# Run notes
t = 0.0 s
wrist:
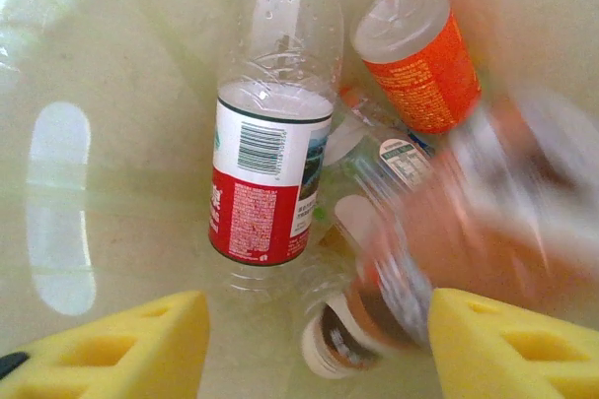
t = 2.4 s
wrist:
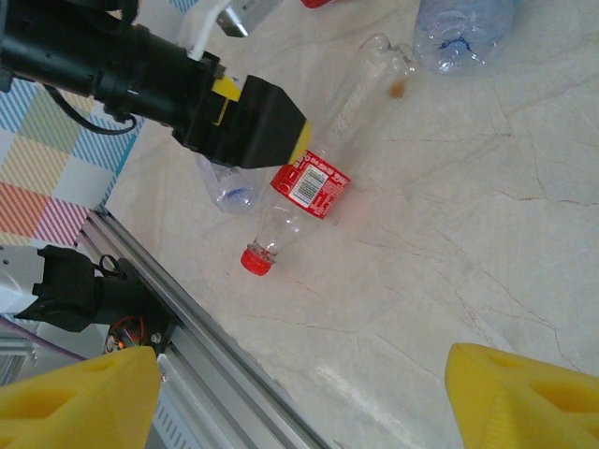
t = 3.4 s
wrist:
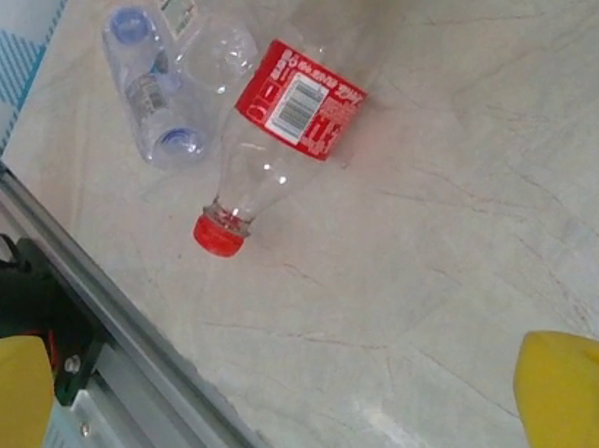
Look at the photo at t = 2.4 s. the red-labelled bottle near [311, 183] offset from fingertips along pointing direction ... 23.4 cm
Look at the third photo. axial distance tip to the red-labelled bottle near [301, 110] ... 21.2 cm
